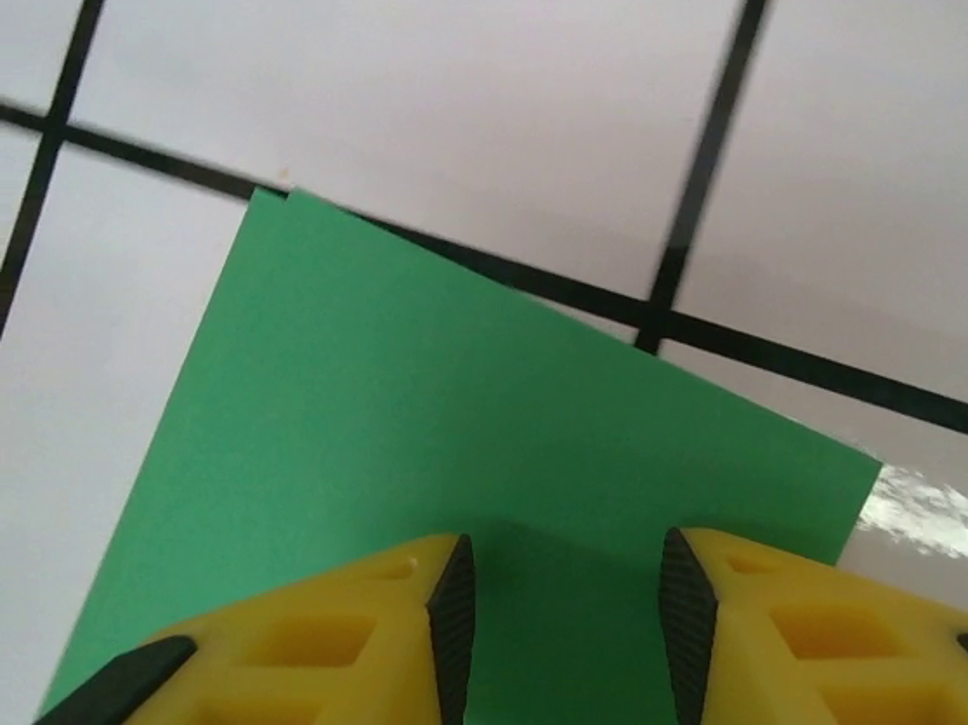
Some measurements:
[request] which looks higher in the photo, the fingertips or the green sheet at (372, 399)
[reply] the green sheet at (372, 399)
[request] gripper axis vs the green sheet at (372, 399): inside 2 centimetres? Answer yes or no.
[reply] no
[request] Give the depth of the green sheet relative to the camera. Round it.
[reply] roughly 10 centimetres
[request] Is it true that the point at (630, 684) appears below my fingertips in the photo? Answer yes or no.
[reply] yes
